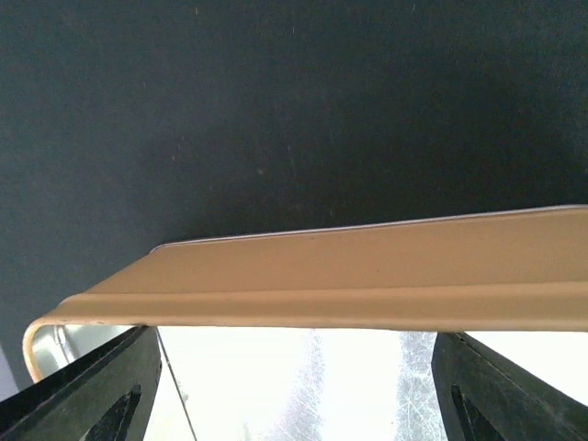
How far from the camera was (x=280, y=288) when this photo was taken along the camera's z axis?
0.092 m

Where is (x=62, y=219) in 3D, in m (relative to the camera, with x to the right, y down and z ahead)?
(-0.114, -0.002, 0.175)

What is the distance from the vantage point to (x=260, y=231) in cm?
13.8

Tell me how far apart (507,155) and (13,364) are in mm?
300

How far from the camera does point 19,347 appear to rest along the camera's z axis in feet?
0.740

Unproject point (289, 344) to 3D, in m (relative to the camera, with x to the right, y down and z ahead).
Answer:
(-0.002, 0.050, 0.149)

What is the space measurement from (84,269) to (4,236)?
2.25 inches

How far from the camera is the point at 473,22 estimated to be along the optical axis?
0.096m

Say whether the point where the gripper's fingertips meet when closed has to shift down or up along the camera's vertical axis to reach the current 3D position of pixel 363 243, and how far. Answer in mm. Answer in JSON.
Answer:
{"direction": "up", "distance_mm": 27}

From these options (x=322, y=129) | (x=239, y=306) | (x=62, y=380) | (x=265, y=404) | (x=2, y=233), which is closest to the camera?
(x=62, y=380)

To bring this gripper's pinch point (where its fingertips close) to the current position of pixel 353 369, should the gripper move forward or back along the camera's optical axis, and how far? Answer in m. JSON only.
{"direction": "forward", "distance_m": 0.047}

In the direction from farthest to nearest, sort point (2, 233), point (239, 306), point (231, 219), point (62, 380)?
point (2, 233) > point (231, 219) > point (239, 306) > point (62, 380)

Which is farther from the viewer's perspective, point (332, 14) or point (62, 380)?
point (332, 14)

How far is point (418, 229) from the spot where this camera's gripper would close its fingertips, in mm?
51

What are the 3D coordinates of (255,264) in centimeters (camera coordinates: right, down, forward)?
(-1.2, 1.3, 11.1)

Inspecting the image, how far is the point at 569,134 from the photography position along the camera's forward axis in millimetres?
96

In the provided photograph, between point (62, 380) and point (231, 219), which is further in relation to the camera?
point (231, 219)

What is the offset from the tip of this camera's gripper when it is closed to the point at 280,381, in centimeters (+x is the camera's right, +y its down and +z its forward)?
(-0.7, 3.6, 6.1)

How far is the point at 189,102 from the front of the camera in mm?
132

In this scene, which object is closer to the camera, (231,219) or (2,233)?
(231,219)

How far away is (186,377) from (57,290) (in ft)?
0.291

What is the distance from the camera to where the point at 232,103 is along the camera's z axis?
0.126m

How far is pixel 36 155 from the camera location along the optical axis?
6.58 inches

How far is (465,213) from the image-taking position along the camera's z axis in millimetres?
112

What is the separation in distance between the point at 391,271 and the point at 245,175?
6.8 centimetres

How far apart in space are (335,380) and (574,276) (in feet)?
0.331

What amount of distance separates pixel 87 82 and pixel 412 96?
0.414 feet
